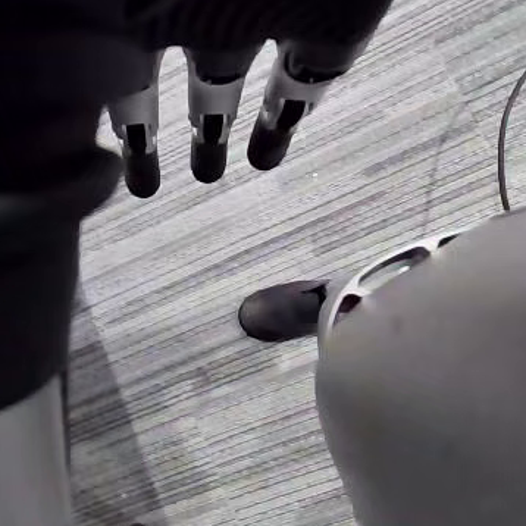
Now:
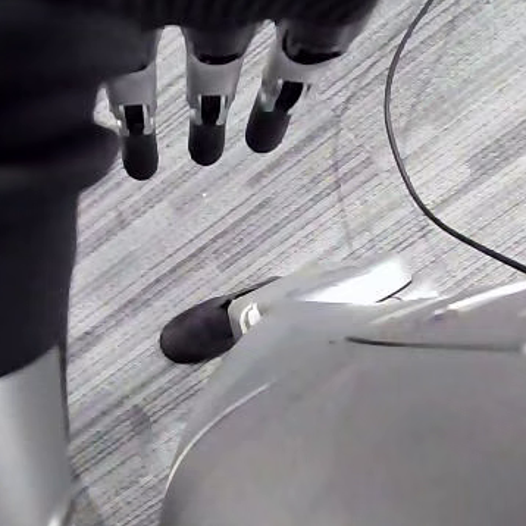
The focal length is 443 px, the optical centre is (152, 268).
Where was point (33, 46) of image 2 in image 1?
on the gripper
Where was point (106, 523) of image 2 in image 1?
[148, 472]
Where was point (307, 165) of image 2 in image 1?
[433, 166]
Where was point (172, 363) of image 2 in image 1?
[245, 336]
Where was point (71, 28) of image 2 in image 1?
on the gripper
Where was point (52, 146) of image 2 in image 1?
on the gripper
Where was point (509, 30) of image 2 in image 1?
out of view
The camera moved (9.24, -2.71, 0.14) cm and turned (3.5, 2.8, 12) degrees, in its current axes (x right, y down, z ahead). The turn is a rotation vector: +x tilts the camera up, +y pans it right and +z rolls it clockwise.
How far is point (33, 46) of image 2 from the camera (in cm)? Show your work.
Same point in image 1: it moves with the camera, so can't triangulate
Depth by eye ≈ 4.8 cm
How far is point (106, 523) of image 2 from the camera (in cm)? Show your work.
Same point in image 1: (148, 472)
Lens distortion: small
With the camera's turn undone = (148, 472) rotated by (-3.5, -2.8, -12) degrees = (173, 504)
Parallax in x = 173 − 106 = 67 px
Pixels from centre = 173 − 152 = 21 px
Depth = (focal length × move right − pixels from centre × move ahead) ÷ parallax = (443 × 9.24 − 21 × 0.14) ÷ 67 = (4093.32 − 2.94) ÷ 67 = 4090.38 ÷ 67 = 61.1 cm
